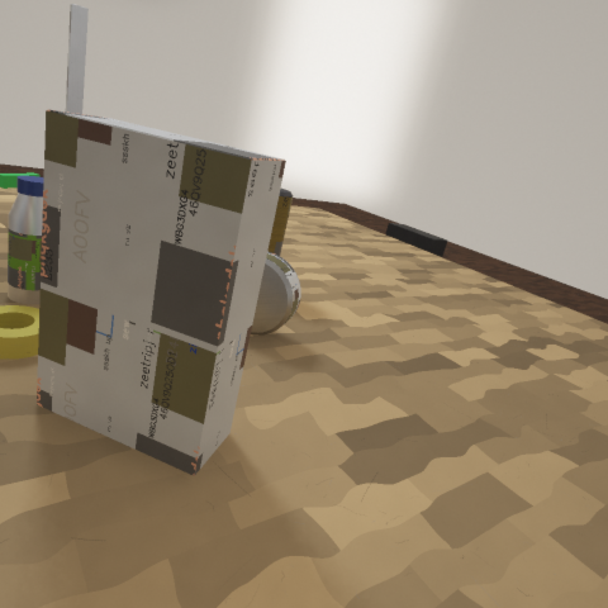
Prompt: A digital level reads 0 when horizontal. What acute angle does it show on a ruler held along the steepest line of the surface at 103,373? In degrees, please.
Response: 90

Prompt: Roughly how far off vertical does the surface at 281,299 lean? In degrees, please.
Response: 1

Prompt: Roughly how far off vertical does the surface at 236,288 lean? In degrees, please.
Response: 0

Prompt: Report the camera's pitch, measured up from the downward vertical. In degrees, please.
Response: 71

